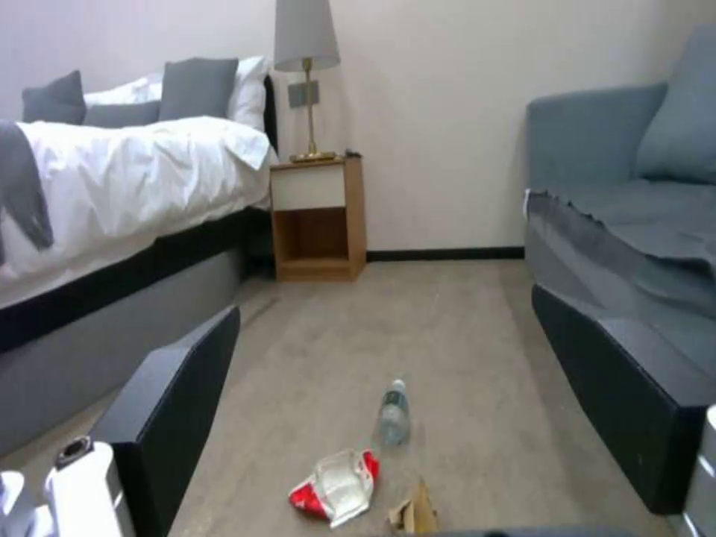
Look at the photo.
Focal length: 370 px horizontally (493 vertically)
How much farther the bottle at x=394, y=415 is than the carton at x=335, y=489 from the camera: 0.11 meters.
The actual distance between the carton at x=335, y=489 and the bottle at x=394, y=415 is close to 0.17 meters.
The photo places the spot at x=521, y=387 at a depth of 0.89 meters.
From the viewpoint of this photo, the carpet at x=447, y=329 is 1.22 meters away.
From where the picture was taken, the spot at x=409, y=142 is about 1.91 meters away.
